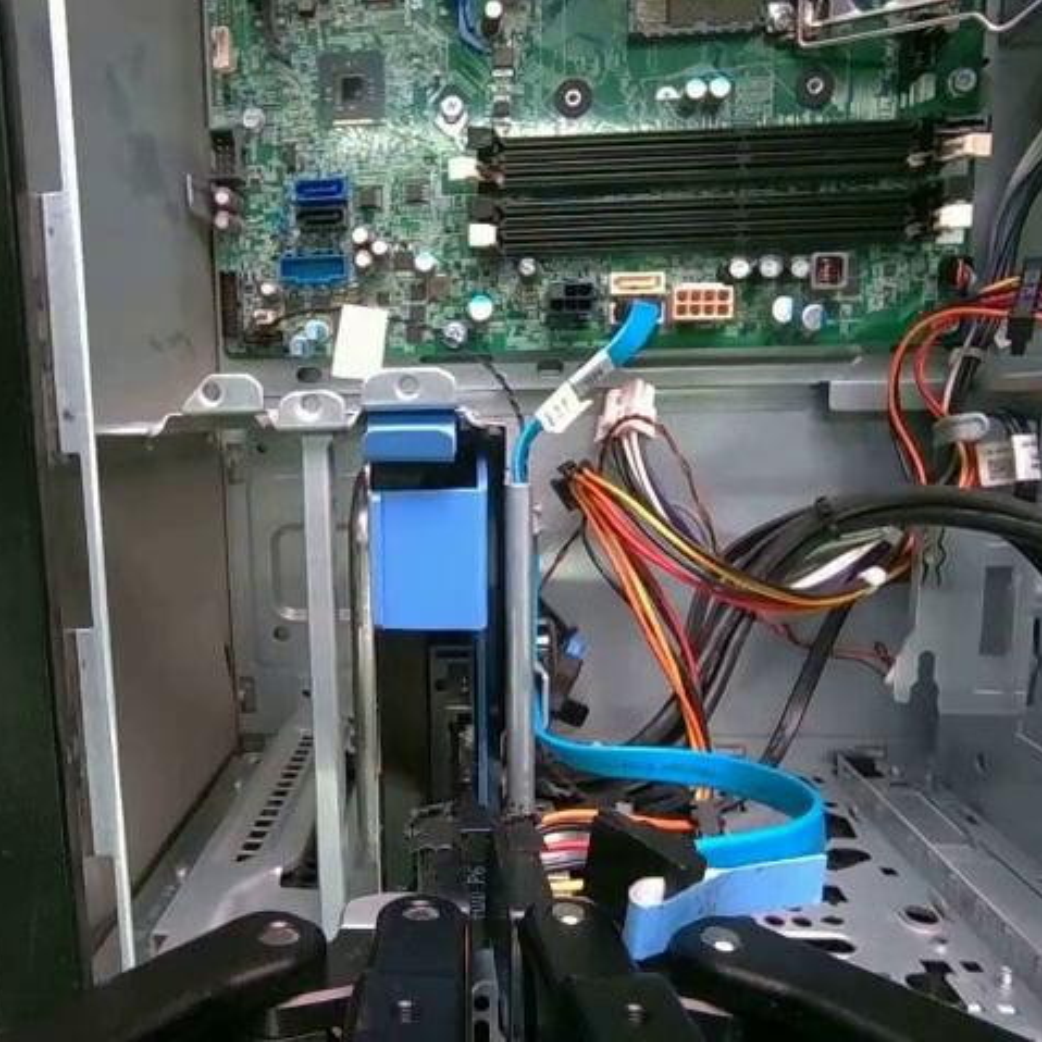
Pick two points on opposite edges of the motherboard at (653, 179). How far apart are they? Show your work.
Real span ≈ 23.4 cm
Opposite edges: (212, 179), (971, 179)
Span in pixels = 971 - 212 = 759 px
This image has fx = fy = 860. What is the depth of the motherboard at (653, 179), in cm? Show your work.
Depth = focal length × real span / span in pixels = 860 × 23.4 / 759 = 26.5 cm
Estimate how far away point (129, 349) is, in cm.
23.1
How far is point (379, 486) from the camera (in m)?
0.159
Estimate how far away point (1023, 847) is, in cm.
25.2
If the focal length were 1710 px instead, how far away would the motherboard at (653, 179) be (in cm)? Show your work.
Depth = focal length × real span / span in pixels = 1710 × 23.4 / 759 = 52.7 cm
